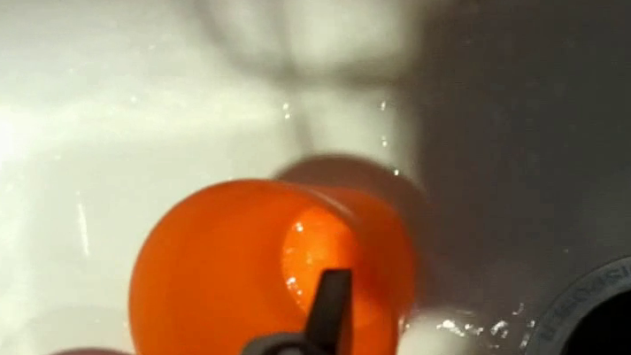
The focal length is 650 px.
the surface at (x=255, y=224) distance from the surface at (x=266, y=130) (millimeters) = 46
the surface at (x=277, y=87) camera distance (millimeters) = 261
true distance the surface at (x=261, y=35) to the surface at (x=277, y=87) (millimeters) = 20
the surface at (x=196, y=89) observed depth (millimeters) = 272
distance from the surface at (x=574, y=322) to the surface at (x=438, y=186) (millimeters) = 73
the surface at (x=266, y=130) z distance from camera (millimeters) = 264
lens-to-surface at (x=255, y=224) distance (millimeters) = 234
